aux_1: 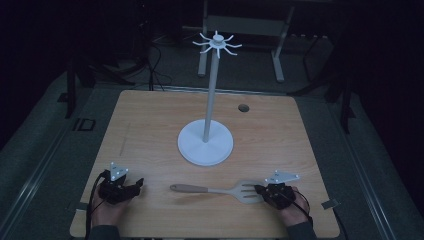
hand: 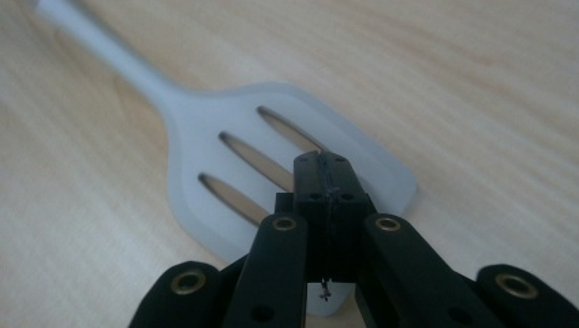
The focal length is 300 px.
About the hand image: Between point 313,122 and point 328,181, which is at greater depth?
point 313,122

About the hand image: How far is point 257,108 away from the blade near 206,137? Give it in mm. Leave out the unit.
28

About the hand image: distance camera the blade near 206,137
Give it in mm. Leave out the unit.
139

